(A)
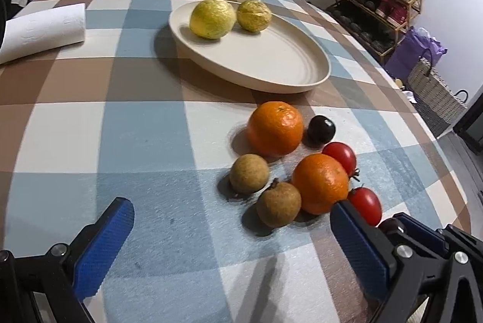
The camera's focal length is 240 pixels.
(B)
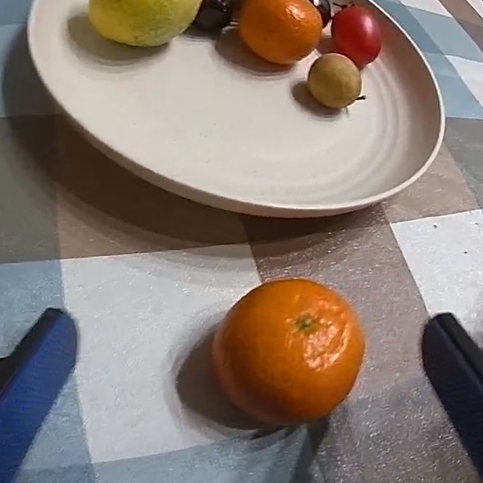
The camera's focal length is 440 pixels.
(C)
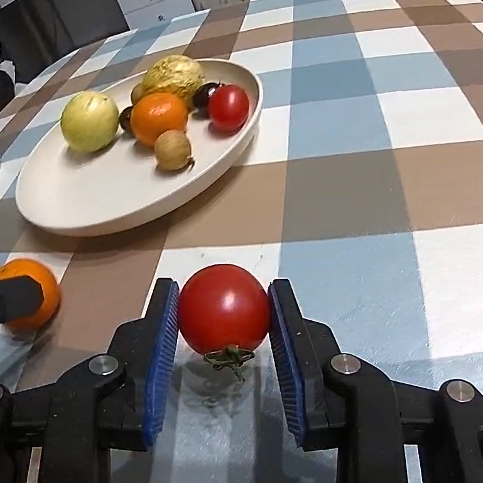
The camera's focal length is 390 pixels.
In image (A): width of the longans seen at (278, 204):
0.03 metres.
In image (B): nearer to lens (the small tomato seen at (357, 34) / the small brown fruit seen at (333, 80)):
The small brown fruit.
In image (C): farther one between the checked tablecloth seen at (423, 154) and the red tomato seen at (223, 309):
The checked tablecloth.
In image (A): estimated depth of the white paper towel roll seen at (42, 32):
0.16 metres.
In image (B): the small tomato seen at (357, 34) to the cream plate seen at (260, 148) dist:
0.10 metres.
